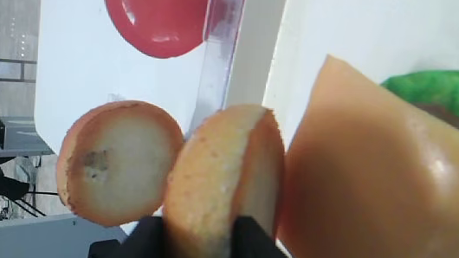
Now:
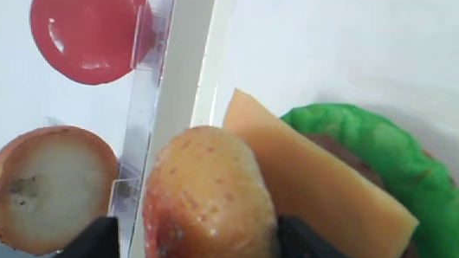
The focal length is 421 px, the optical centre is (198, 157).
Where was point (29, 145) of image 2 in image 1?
[101, 118]
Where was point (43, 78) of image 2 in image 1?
[107, 55]
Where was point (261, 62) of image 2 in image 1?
[346, 29]
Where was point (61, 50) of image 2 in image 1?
[132, 22]
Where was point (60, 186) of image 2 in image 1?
[129, 161]
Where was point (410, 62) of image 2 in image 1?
out of view
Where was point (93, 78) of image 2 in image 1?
[163, 51]
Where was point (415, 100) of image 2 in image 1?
out of view
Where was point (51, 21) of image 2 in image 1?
out of view
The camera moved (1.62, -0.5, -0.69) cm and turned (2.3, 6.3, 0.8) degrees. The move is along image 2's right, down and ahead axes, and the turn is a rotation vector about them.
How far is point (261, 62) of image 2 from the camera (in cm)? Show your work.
In image 1: (346, 29)
Lens distortion: small
Without the rotation = (346, 29) rotated by (-2.3, -6.3, -0.8) degrees = (293, 49)
Parallax in x = 293 - 261 = 32 px
Pixels from centre = 293 - 198 = 95 px
Depth = (focal length * move right - pixels from centre * move ahead) / parallax = (421 * 1.62 - 95 * (-0.69)) / 32 = (682.02 - (-65.55)) / 32 = 747.57 / 32 = 23.4 cm
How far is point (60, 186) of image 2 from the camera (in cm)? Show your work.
In image 1: (129, 161)
Lens distortion: small
Without the rotation = (129, 161) rotated by (-2.3, -6.3, -0.8) degrees = (80, 180)
Parallax in x = 80 - 60 = 20 px
Pixels from centre = 80 - 198 = -118 px
Depth = (focal length * move right - pixels from centre * move ahead) / parallax = (421 * 1.62 - (-118) * (-0.69)) / 20 = (682.02 - 81.42) / 20 = 600.6 / 20 = 30.0 cm
